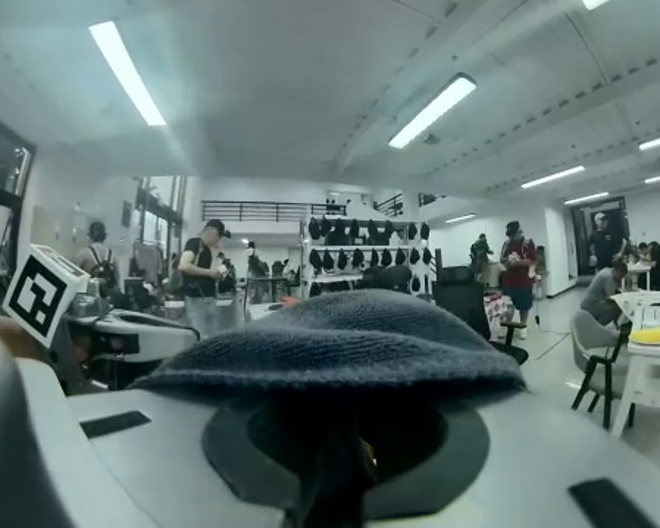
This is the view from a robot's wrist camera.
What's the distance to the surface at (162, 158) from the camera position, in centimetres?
about 278.7 centimetres
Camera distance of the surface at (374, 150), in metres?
about 3.110 metres
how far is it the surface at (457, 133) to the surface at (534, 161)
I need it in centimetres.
about 206.8 centimetres
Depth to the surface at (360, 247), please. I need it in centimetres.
about 311.2 centimetres
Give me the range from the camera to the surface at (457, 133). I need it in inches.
about 96.8 inches
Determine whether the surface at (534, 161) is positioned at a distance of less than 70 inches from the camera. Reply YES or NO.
NO
